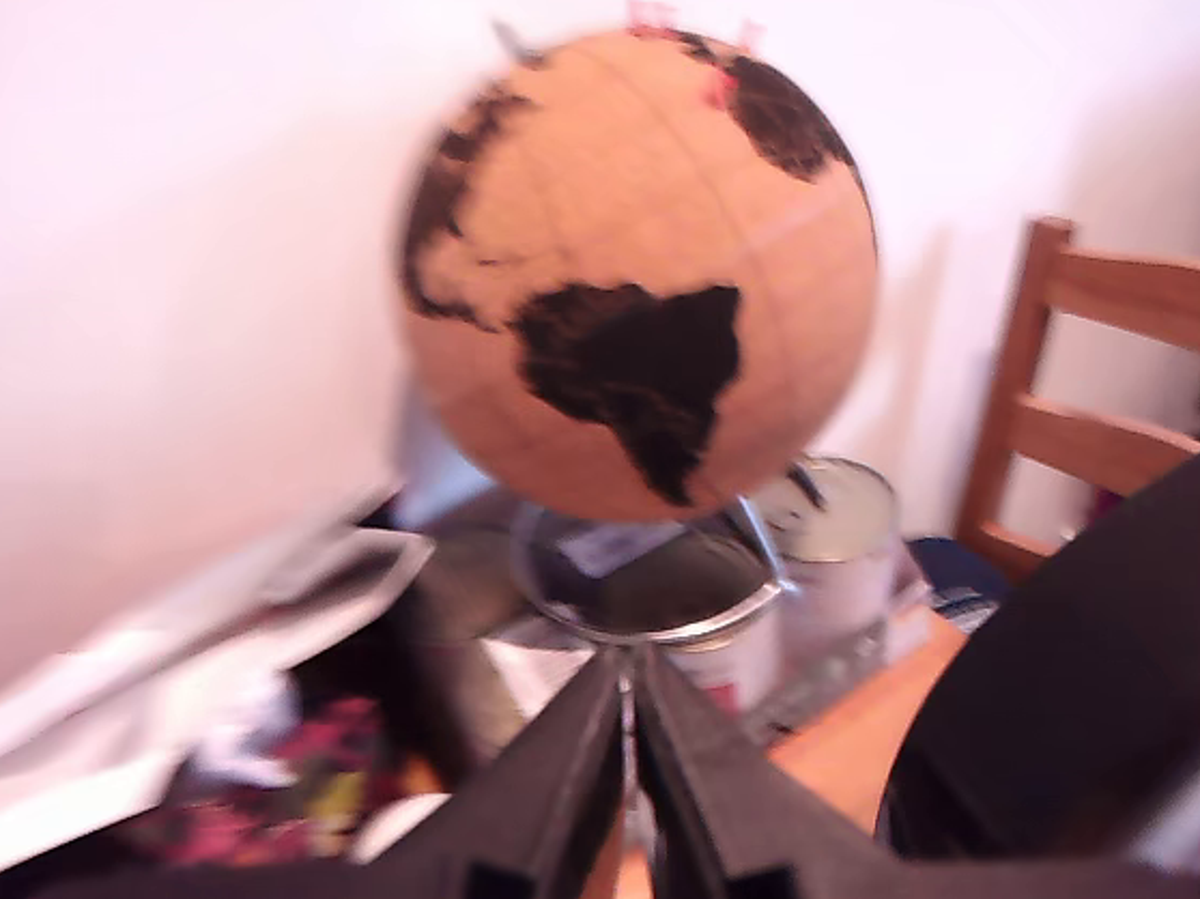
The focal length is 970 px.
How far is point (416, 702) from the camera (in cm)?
58.4
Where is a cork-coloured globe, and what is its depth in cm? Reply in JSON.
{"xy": [639, 272], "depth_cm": 36.0}
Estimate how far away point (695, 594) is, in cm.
54.2
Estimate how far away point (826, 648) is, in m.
0.575
